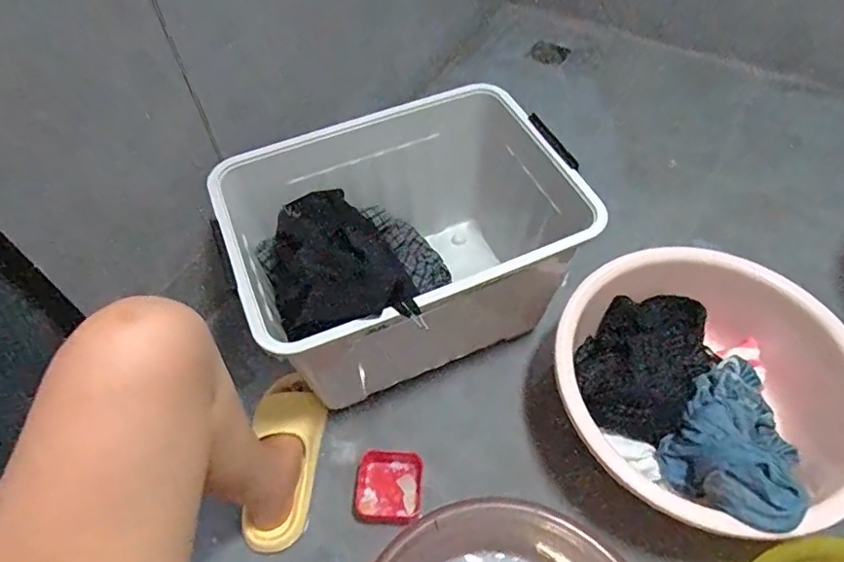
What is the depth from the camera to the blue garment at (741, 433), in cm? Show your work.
Edge pixels: (661, 439), (802, 520)
Real size across the view ≈ 20.4 cm
Size in pixels = √((802 − 661)² + (520 − 439)²) = 163 px
Focal length ≈ 550 px
Depth = focal length × real size / size in pixels = 550 × 20.4 / 163 = 68.8 cm
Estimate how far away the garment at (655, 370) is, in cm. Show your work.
Edge pixels: (655, 296), (655, 447)
Real size across the view ≈ 21.5 cm
Size in pixels = 447 − 296 = 151 px
Depth = focal length × real size / size in pixels = 550 × 21.5 / 151 = 78.3 cm
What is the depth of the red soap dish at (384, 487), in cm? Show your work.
Edge pixels: (387, 450), (387, 524)
Real size across the view ≈ 10.4 cm
Size in pixels = 524 − 450 = 74 px
Depth = focal length × real size / size in pixels = 550 × 10.4 / 74 = 77.3 cm
